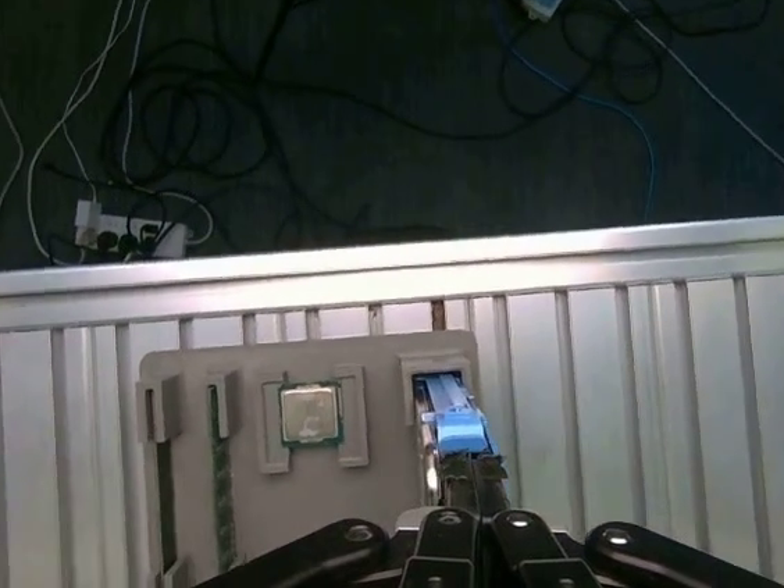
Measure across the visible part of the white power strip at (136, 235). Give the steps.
Real size ≈ 22.6 cm
Edge pixels: (75, 222), (185, 246)
Size in pixels = √((185 - 75)² + (246 - 222)²) = 113 px
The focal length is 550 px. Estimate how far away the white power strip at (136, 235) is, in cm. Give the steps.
Distance from the camera = focal length · real size / size in pixels = 550 · 22.6 / 113 = 110.0 cm
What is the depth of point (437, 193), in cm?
117.6
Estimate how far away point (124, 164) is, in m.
1.169
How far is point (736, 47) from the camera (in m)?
1.218
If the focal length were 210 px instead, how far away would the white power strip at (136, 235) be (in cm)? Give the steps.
Distance from the camera = focal length · real size / size in pixels = 210 · 22.6 / 113 = 42.0 cm
